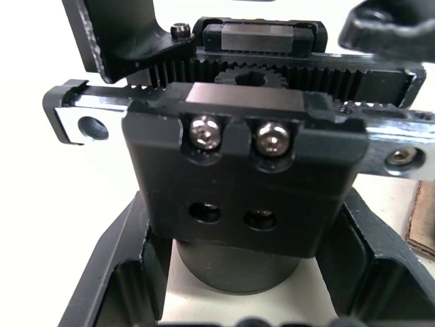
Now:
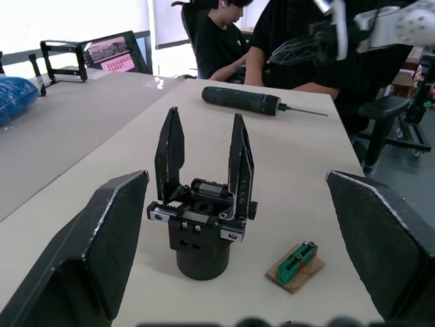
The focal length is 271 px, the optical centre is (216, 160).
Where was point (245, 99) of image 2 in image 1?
out of view
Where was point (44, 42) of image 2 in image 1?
out of view
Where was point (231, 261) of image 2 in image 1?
hidden
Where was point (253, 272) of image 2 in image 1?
hidden
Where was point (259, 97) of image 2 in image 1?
out of view
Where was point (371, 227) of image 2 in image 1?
on the gripper
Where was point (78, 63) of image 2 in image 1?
out of view
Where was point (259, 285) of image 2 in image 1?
hidden
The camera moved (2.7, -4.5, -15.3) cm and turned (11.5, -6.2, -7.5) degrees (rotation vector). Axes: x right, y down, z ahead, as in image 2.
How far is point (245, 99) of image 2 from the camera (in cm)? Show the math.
Match in image 1: out of view, so can't triangulate
Depth ~ 56.7 cm
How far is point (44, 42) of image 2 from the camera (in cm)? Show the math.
Match in image 1: out of view, so can't triangulate
Depth ~ 65.7 cm
